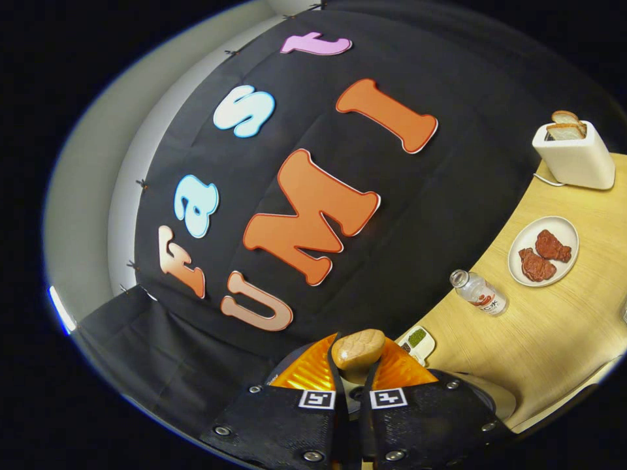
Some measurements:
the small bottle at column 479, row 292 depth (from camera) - 0.303 m
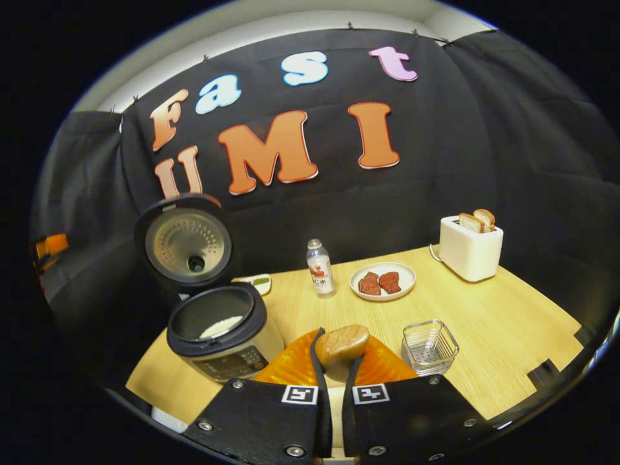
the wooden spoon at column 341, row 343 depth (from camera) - 0.099 m
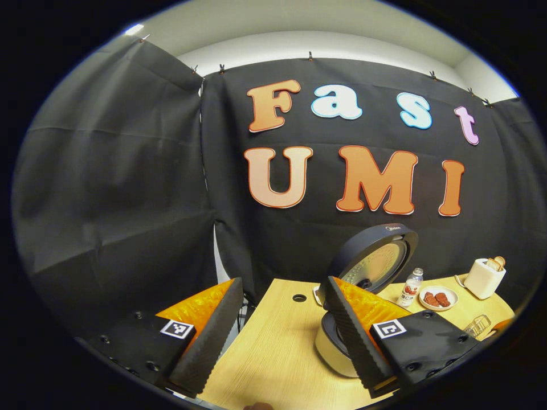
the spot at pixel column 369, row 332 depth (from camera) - 0.061 m
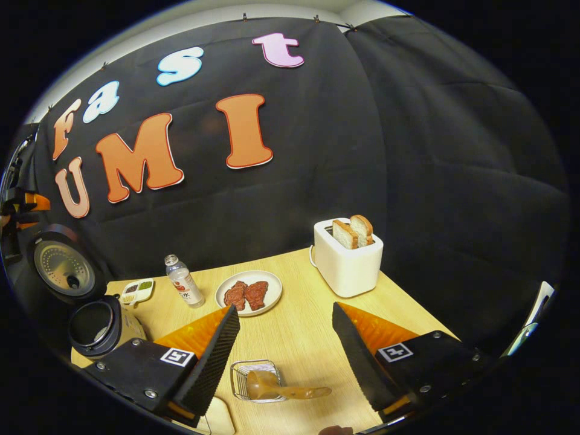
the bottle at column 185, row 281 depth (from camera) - 0.444 m
